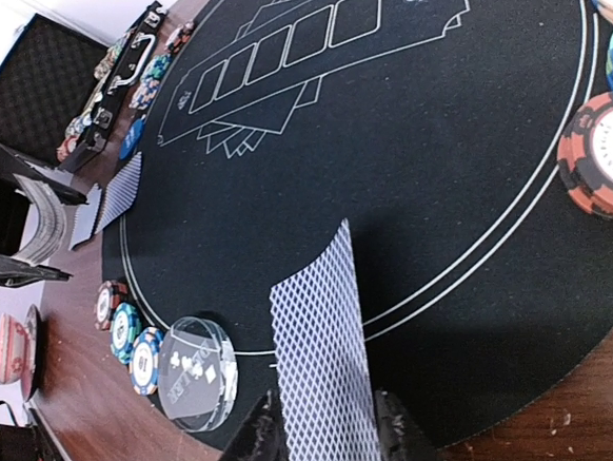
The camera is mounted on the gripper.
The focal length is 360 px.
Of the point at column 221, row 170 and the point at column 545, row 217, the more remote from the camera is the point at column 221, row 170.
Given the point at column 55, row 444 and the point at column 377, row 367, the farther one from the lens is the point at column 55, row 444.
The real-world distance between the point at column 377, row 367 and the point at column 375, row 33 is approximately 160 mm.
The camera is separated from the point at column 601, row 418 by 67 mm.
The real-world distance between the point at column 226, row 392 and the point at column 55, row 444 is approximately 374 mm.
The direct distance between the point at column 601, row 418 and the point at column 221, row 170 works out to 219 mm.
